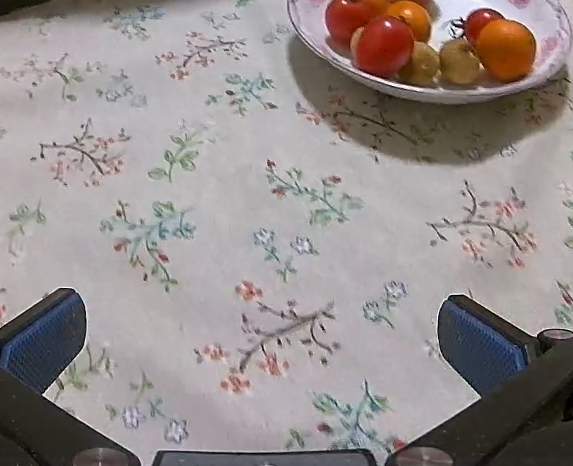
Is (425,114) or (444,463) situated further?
(425,114)

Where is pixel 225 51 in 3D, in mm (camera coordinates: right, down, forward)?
(-39, -116, 337)

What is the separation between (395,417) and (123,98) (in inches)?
9.41

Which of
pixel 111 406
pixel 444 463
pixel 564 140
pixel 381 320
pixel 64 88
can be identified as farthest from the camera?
pixel 64 88

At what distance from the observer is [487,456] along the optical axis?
65 millimetres

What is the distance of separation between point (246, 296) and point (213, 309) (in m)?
0.015

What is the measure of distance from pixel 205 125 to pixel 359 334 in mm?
149

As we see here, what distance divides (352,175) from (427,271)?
0.215ft

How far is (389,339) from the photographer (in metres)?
0.223

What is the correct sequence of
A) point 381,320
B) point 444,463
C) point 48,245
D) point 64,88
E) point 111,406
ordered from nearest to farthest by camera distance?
point 444,463 → point 111,406 → point 381,320 → point 48,245 → point 64,88

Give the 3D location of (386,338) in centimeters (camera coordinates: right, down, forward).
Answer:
(4.1, 4.4, 22.3)

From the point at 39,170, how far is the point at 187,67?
4.48 inches

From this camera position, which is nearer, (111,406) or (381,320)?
(111,406)

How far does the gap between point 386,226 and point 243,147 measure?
3.44 inches

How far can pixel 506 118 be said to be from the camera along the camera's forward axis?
0.964ft

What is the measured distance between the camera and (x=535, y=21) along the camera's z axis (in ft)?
1.054

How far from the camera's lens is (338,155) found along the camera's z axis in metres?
0.286

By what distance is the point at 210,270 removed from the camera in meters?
0.245

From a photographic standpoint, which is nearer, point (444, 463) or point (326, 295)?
point (444, 463)

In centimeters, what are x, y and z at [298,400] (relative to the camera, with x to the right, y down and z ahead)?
(0.5, 6.5, 20.6)

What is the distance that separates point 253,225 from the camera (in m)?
0.260

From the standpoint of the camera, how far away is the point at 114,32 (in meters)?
0.364

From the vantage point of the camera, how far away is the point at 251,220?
0.857 feet
